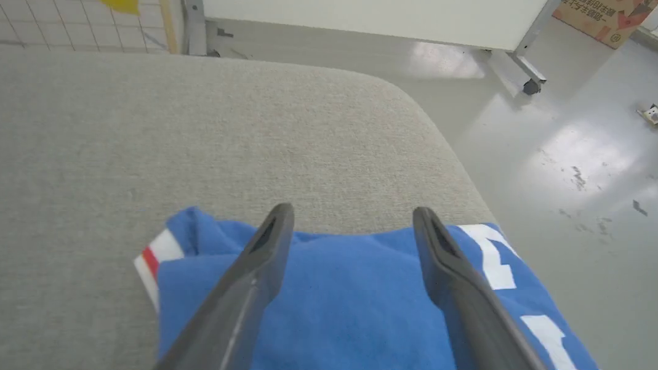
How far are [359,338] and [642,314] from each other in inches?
35.04

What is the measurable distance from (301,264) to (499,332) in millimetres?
92

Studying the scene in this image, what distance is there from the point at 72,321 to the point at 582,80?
6.064 feet

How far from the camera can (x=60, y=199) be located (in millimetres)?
163

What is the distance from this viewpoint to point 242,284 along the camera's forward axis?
0.076 m

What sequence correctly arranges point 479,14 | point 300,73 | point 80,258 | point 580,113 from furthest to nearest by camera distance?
point 580,113
point 479,14
point 300,73
point 80,258

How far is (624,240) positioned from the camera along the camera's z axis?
0.775 meters

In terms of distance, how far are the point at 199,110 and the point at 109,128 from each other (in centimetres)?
5.9

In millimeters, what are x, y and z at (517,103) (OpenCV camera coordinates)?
(705, -306, 1100)

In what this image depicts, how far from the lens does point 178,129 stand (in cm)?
21.4

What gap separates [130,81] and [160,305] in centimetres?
19.7

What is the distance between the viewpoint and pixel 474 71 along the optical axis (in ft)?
3.858

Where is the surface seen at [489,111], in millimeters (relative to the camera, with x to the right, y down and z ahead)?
(556, -253, 1023)

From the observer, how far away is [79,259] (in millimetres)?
147

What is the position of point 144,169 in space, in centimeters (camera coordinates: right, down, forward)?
(-11.1, -0.9, 18.7)

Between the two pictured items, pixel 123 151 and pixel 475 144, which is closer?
pixel 123 151

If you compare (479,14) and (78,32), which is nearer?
(78,32)

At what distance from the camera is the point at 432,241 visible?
0.293 feet

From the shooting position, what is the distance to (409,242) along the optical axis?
174 mm

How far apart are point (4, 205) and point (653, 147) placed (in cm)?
174.2

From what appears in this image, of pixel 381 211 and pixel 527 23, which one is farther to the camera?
pixel 527 23

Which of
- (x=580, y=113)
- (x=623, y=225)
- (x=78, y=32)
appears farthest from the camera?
(x=580, y=113)

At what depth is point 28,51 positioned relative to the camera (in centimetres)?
24.0
